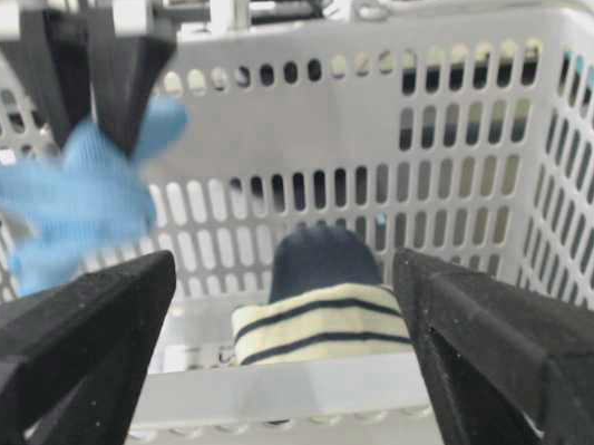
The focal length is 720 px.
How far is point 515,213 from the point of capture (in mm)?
529

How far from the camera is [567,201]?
46.0cm

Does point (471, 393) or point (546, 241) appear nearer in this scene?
point (471, 393)

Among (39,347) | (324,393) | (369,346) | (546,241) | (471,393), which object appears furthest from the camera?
(546,241)

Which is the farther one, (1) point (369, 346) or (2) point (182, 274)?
(2) point (182, 274)

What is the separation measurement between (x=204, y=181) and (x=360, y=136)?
0.370ft

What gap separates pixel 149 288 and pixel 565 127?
0.40m

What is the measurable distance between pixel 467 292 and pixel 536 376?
3.0 cm

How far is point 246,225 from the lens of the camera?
52.8 centimetres

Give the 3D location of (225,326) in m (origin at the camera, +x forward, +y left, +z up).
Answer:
(0.509, 0.050, -0.073)

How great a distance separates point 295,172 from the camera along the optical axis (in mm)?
535

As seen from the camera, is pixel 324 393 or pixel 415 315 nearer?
pixel 415 315

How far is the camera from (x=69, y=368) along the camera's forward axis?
0.320 feet

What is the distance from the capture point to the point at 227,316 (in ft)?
1.70

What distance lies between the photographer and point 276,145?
49.6 centimetres

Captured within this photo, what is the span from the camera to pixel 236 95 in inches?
18.62

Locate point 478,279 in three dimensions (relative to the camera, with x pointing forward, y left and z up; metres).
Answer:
(0.125, -0.031, -0.010)

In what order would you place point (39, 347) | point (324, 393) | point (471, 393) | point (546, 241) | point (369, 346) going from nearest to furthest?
point (39, 347) < point (471, 393) < point (324, 393) < point (369, 346) < point (546, 241)

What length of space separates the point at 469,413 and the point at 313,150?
388 mm

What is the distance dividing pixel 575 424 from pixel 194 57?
406 millimetres

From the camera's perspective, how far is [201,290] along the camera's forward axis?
1.775ft

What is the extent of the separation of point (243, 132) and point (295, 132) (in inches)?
1.39

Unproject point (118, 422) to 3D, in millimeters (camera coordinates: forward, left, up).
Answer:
(122, 30, -34)
